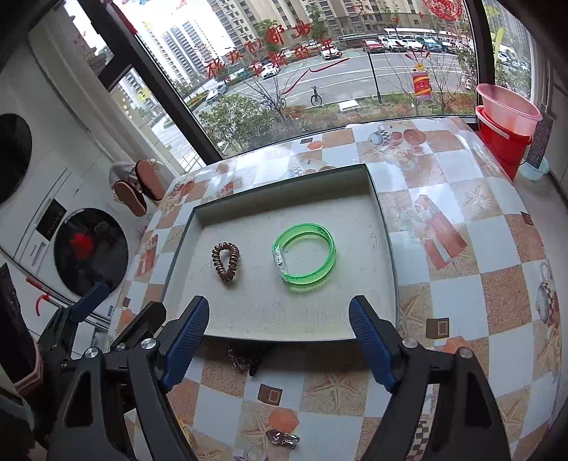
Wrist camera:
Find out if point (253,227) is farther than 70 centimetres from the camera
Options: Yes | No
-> No
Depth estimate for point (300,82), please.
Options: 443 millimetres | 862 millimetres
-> 862 millimetres
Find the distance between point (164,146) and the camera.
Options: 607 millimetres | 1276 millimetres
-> 1276 millimetres
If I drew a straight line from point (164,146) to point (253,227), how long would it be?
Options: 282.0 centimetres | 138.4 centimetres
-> 138.4 centimetres
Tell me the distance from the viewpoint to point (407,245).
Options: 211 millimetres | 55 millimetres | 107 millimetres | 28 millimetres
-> 211 millimetres
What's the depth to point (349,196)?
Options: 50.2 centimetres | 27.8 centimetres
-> 27.8 centimetres
